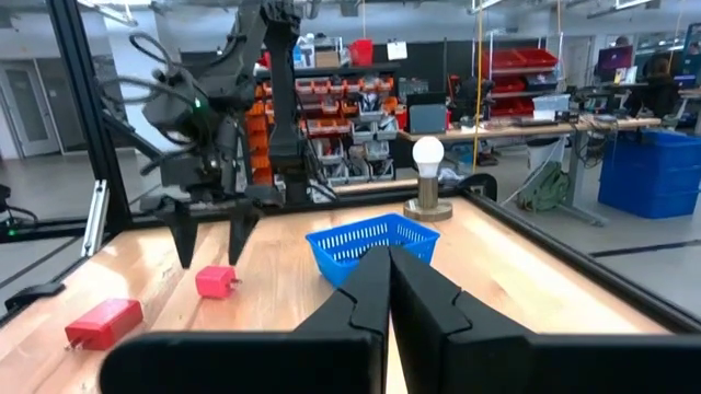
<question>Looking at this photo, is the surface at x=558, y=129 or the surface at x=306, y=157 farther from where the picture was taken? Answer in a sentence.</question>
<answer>Of the two, the surface at x=558, y=129 and the surface at x=306, y=157, the farther is the surface at x=558, y=129.</answer>
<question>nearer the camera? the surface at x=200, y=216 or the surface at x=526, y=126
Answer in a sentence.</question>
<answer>Comparing the surface at x=200, y=216 and the surface at x=526, y=126, the smaller distance from the camera belongs to the surface at x=200, y=216.</answer>
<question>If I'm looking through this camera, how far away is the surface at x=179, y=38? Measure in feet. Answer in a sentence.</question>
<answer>The estimated depth of the surface at x=179, y=38 from the camera is 13.9 feet.</answer>
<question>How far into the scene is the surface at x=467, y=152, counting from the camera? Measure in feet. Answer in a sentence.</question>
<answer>From where the picture was taken, the surface at x=467, y=152 is about 11.3 feet away.</answer>
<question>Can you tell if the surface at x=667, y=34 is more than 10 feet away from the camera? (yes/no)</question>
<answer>Yes.</answer>
